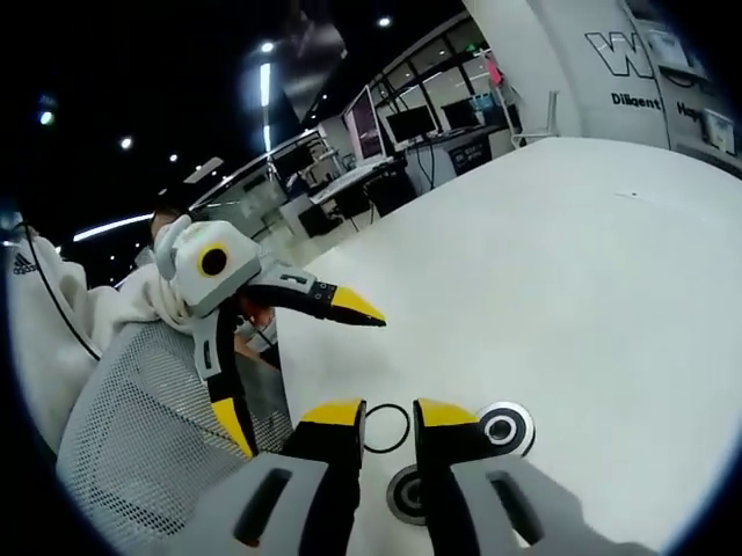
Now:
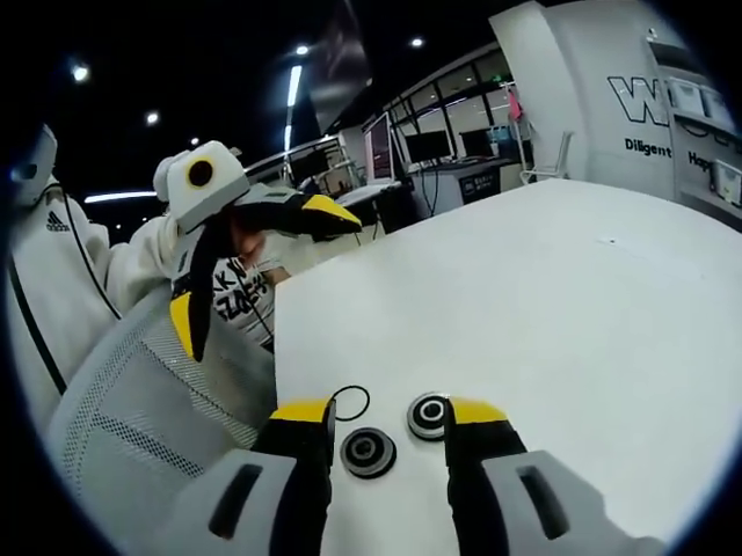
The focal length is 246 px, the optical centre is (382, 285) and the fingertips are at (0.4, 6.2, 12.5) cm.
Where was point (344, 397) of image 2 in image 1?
[380, 420]
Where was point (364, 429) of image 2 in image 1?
[412, 467]
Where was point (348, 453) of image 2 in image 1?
[397, 498]
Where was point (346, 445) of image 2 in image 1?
[393, 488]
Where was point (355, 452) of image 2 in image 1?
[406, 498]
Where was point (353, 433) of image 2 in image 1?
[400, 473]
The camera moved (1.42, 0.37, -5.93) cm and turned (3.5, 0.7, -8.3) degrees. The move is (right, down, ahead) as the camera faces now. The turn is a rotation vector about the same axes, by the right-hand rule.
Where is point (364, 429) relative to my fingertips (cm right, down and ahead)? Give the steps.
Match in image 1: (412, 467)
Lens distortion: too large to triangulate
Depth ≈ 17.1 cm
Right of the camera ≈ -1.4 cm
Down from the camera ≈ 11.4 cm
Offset = (right, down, depth) − fingertips = (-1.4, 11.4, 17.1) − (0.4, 6.2, 12.5) = (-1.8, 5.2, 4.6) cm
Would the fingertips close on that exact spot? no
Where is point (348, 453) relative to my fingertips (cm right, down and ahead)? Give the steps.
Match in image 1: (397, 498)
Lens distortion: too large to triangulate
Depth ≈ 15.2 cm
Right of the camera ≈ -2.5 cm
Down from the camera ≈ 12.6 cm
Offset = (right, down, depth) − fingertips = (-2.5, 12.6, 15.2) − (0.4, 6.2, 12.5) = (-2.9, 6.4, 2.7) cm
Would the fingertips close on that exact spot? no
